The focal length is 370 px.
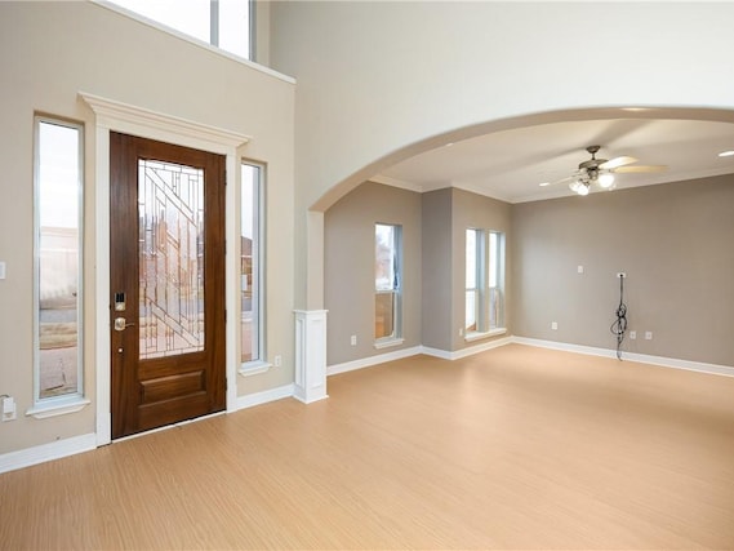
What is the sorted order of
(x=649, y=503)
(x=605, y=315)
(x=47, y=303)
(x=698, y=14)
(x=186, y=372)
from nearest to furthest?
(x=698, y=14), (x=649, y=503), (x=47, y=303), (x=186, y=372), (x=605, y=315)

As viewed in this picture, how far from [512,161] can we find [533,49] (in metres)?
2.45

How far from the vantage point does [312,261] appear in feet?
12.4

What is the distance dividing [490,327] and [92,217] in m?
6.10

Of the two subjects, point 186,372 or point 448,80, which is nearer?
point 448,80

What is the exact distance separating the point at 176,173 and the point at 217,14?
74.5 inches

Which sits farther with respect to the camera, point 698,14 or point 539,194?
point 539,194

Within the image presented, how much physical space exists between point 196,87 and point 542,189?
533 centimetres

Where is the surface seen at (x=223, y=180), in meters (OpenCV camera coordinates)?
(-1.32, -0.88, 3.37)

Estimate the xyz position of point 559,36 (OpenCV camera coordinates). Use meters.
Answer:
(1.12, -1.40, 2.18)

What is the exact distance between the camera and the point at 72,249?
8.89 feet

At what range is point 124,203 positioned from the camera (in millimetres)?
2850

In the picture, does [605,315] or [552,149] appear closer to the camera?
[552,149]

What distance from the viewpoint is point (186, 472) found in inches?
96.1

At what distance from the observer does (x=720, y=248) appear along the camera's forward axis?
4.99 meters

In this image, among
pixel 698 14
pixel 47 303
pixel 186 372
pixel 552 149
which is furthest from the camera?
pixel 552 149

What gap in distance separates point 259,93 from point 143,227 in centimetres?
174

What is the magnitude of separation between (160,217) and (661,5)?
3511 millimetres

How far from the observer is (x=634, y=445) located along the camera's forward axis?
2.95m

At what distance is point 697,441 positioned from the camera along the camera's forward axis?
303 cm

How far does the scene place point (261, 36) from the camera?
159 inches

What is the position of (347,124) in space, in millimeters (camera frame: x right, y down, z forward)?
(-180, -1385, 3376)

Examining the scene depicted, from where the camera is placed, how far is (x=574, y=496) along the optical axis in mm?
2278
